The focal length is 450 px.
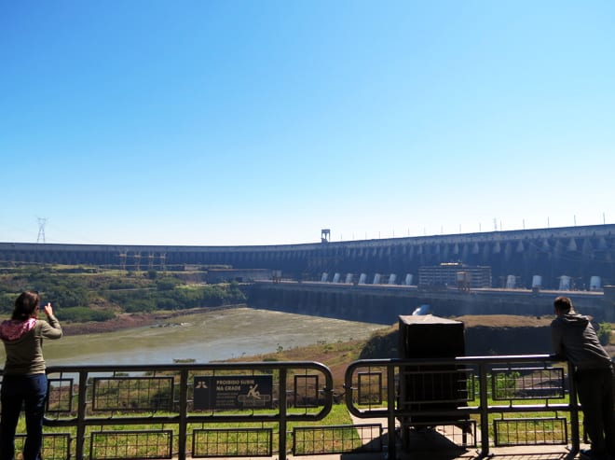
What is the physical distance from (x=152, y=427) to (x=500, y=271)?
62687mm

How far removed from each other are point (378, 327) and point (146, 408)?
2041 inches

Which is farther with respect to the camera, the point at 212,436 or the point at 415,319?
the point at 212,436

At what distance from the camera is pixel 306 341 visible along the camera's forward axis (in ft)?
147

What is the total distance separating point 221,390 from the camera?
15.6 feet

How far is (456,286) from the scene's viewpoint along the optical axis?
5703cm

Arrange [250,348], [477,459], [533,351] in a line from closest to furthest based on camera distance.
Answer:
[477,459], [533,351], [250,348]

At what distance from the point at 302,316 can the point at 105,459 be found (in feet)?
205

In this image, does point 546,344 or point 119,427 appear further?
point 546,344

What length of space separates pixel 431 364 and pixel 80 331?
53518mm

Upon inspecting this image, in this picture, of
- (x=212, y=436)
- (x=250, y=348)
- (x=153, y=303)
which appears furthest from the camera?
(x=153, y=303)

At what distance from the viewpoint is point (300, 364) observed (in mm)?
4660

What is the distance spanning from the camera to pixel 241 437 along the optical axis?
628 cm

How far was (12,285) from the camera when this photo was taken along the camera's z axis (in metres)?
64.8

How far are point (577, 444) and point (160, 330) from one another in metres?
53.2

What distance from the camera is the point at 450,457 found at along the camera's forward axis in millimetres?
4723

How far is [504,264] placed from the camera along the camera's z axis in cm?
6269

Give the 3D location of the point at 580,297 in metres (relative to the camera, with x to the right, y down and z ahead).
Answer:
(26.13, 6.41, 43.12)

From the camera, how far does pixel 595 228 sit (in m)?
53.5

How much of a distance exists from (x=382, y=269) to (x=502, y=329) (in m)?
48.7

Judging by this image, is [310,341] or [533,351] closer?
[533,351]

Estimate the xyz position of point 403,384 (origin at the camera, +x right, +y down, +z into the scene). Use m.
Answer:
(1.02, 1.64, 4.78)

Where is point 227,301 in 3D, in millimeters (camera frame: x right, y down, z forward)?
(-13284, 11963, 75250)
